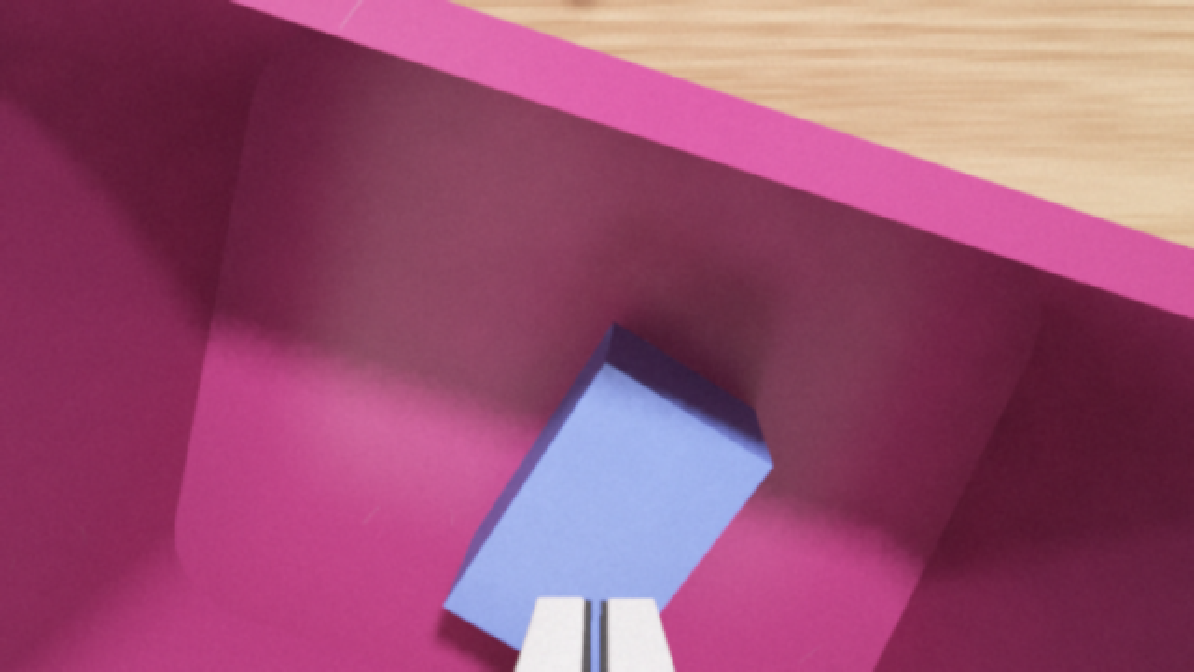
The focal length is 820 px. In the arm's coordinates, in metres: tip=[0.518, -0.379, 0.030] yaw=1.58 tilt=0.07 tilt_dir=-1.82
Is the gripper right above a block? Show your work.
Block: at (612, 491)
Where the gripper would land: (612, 492)
Offset right in the image ≈ 0.000 m
Offset up in the image ≈ 0.000 m
Image right, in the arm's axes = (cos(yaw), sin(yaw)) = (cos(1.58), sin(1.58)) = (-0.009, 1.000)
Image up, in the arm's axes = (-sin(yaw), cos(yaw)) = (-1.000, -0.009)
Move = offset right × image right + offset up × image up = 0.000 × (-0.009, 1.000) + 0.000 × (-1.000, -0.009) = (0.000, 0.000) m
New position = tip + move = (0.518, -0.379) + (0.000, 0.000) = (0.518, -0.379) m
Distance to move = √(0.000² + 0.000²) = 0.000 m
Lined up (within 0.02 m)? 0.000 < 0.02, so yes
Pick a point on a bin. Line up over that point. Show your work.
Bin: at (435, 290)
Where the gripper would land: (612, 492)
Offset right in the image ≈ -0.042 m
Offset up in the image ≈ 0.032 m
Image right, in the arm's axes = (cos(yaw), sin(yaw)) = (cos(1.58), sin(1.58)) = (-0.009, 1.000)
Image up, in the arm's axes = (-sin(yaw), cos(yaw)) = (-1.000, -0.009)
Move = offset right × image right + offset up × image up = -0.042 × (-0.009, 1.000) + 0.032 × (-1.000, -0.009) = (-0.032, -0.042) m
New position = tip + move = (0.518, -0.379) + (-0.032, -0.042) = (0.486, -0.421) m
Distance to move = √((-0.032)² + (-0.042)²) = 0.053 m
Lined up before the move (within 0.02 m)? 0.053 ≥ 0.02, so no
